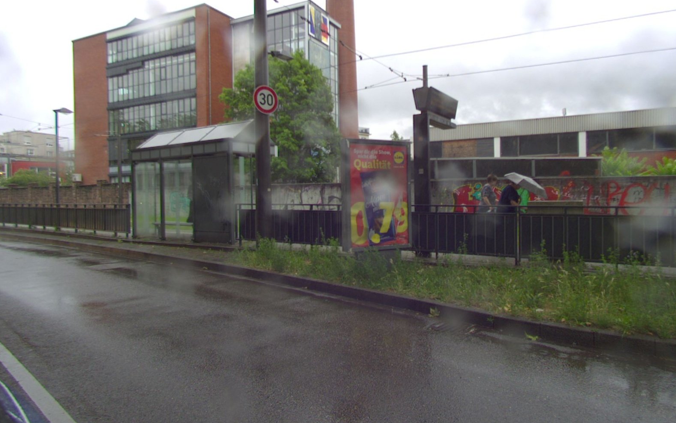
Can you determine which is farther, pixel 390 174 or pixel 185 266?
pixel 185 266

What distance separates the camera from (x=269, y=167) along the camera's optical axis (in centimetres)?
3129

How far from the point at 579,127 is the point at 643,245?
55.1ft

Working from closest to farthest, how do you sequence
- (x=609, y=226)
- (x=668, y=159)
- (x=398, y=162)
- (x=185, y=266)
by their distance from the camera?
(x=609, y=226), (x=398, y=162), (x=185, y=266), (x=668, y=159)

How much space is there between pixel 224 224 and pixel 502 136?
16.8 metres

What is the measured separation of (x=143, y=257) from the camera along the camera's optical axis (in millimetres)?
10900

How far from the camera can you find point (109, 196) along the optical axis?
32.2 meters

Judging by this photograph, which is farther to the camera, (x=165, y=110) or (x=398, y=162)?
(x=165, y=110)

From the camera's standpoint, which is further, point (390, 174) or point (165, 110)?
point (165, 110)

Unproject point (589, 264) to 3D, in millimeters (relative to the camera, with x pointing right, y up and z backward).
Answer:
(3356, -689, -5605)

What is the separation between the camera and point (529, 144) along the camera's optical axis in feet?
71.4

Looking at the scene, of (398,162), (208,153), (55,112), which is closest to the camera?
(398,162)

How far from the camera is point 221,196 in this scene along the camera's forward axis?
10.7 metres

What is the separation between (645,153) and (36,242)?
25633 mm

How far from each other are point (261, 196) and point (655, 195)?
17.3m

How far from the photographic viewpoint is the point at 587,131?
2037cm

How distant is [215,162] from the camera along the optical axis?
1082 centimetres

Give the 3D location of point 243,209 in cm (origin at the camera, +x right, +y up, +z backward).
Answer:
(-239, 5, -1095)

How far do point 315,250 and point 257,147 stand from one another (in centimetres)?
429

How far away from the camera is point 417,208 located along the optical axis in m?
8.04

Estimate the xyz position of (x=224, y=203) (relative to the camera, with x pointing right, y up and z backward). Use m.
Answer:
(-2.80, 0.20, -10.72)

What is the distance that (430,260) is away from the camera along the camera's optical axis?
25.5 feet

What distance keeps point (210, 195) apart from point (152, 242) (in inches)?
104
